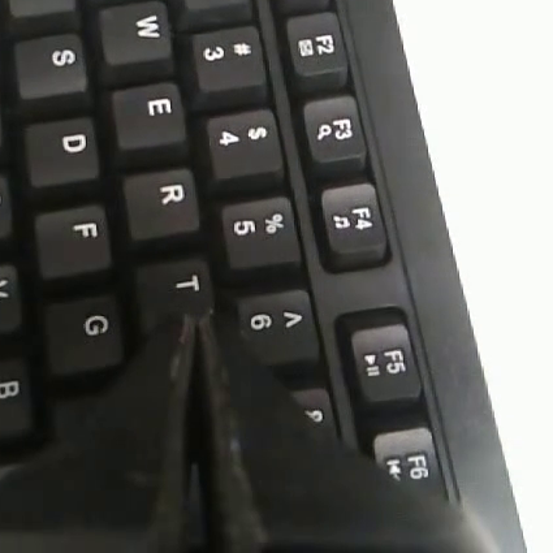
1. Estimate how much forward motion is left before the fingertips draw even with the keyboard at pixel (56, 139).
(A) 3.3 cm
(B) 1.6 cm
A
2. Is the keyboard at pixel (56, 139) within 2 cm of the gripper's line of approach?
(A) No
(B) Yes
A
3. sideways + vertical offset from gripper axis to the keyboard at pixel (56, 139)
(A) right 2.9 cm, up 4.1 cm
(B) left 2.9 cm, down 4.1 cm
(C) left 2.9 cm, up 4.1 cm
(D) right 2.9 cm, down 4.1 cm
C
